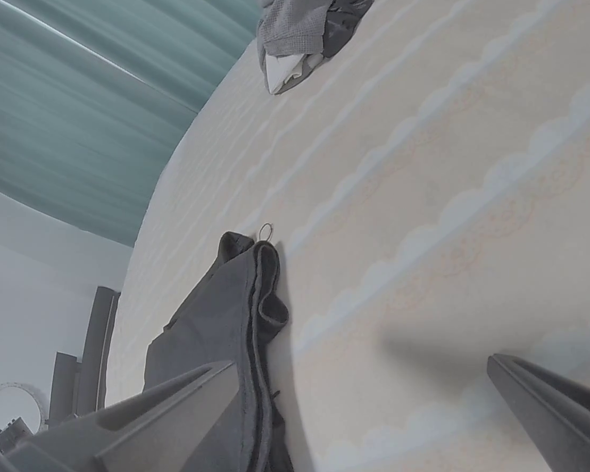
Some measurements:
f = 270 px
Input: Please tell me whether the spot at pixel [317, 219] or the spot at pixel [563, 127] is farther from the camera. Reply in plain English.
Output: My answer is the spot at pixel [317, 219].
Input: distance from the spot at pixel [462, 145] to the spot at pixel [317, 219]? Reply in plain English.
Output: Looks like 11.4 cm.
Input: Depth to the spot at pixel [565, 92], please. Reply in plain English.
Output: It's 8.2 cm away.
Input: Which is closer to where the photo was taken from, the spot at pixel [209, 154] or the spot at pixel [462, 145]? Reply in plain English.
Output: Closer: the spot at pixel [462, 145]
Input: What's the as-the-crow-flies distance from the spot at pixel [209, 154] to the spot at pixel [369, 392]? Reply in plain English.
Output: approx 62.2 cm
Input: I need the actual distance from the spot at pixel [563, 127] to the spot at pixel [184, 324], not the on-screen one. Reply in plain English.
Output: Estimated: 34.3 cm.
